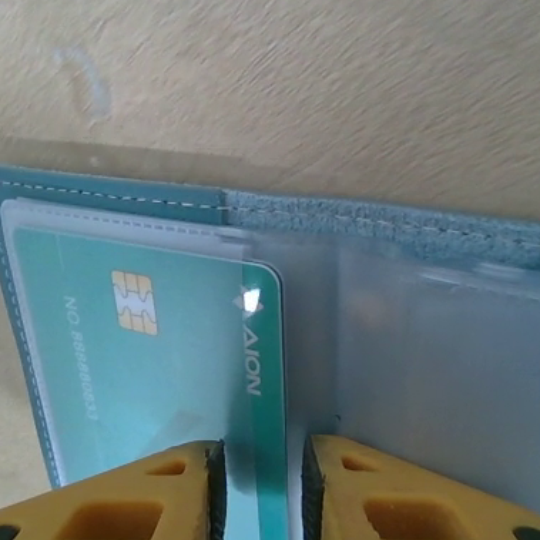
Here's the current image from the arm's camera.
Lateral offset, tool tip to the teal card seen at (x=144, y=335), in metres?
left: 0.022 m

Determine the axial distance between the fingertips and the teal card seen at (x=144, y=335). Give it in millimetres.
16 mm

